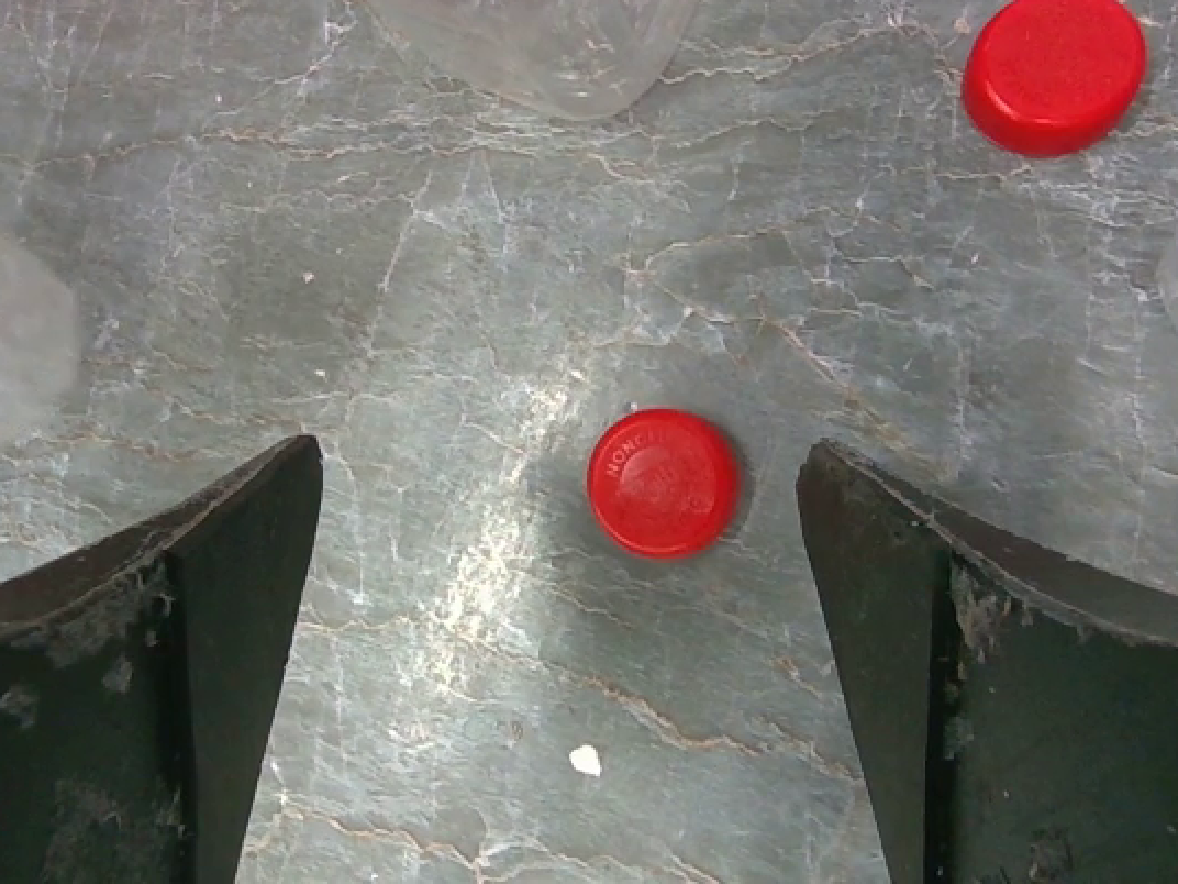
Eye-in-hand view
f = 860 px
Give your best guess for how wide the red cap near (662, 484) is. Use a full sentence. Answer: Measured across, the red cap near (662, 484) comes to 1.3 inches.
